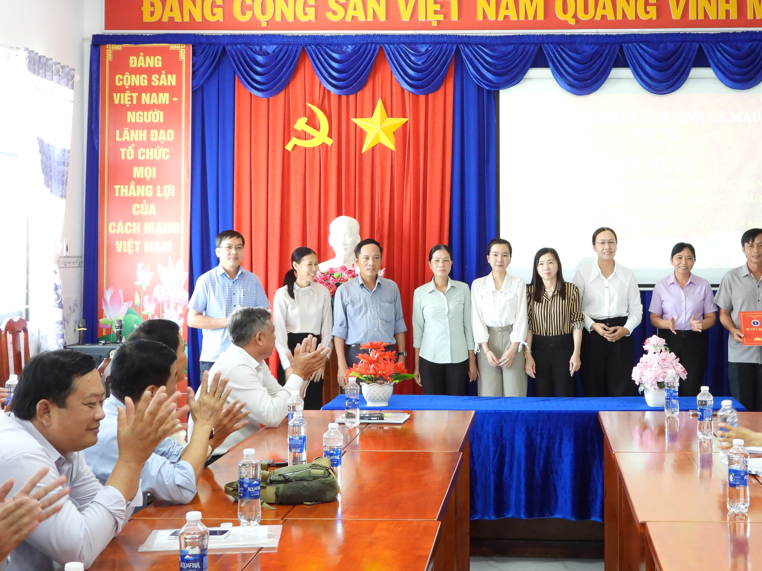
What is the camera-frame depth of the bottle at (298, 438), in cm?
437.0
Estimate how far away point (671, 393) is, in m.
5.78
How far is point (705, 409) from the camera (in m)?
5.09
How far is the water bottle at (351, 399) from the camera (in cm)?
524.3
